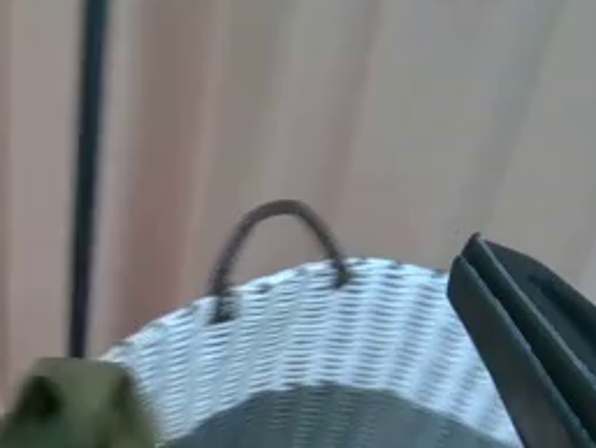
- Of the spot at (293,272) and the spot at (379,1), which sits deeper in the scene?
- The spot at (379,1)
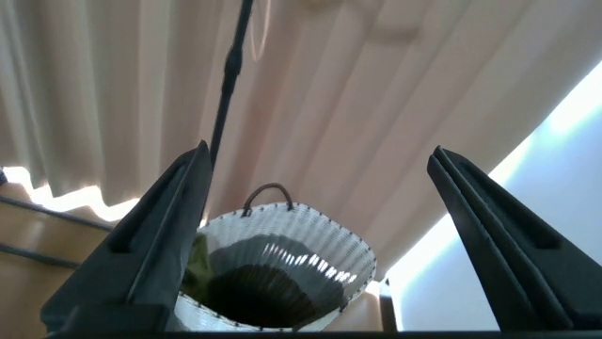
- Of the spot at (422,229) and the spot at (150,104), which sits deeper in the scene?
- The spot at (422,229)
